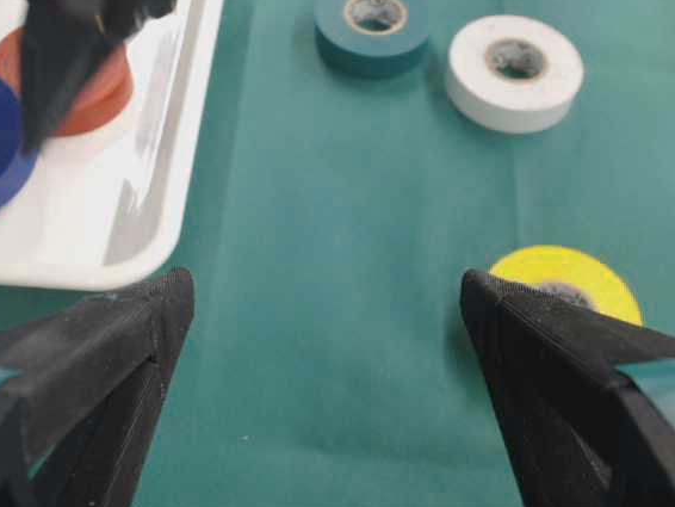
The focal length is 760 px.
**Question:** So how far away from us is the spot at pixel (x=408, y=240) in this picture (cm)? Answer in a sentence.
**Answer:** The spot at pixel (x=408, y=240) is at a depth of 38.3 cm.

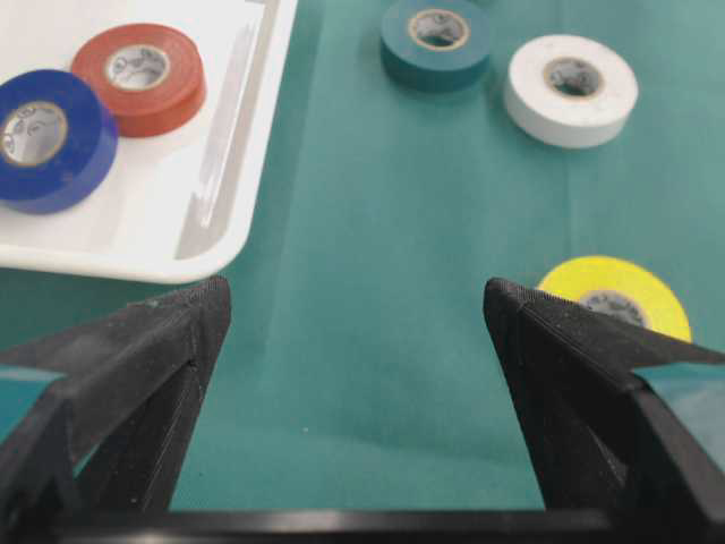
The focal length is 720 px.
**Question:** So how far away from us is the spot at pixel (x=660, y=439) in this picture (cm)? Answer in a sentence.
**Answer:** The spot at pixel (x=660, y=439) is at a depth of 8.9 cm.

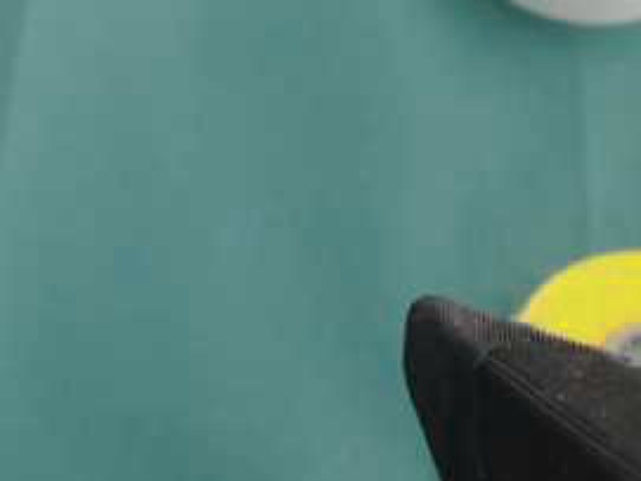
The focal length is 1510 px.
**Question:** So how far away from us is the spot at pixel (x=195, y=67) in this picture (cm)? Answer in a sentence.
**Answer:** The spot at pixel (x=195, y=67) is at a depth of 40.3 cm.

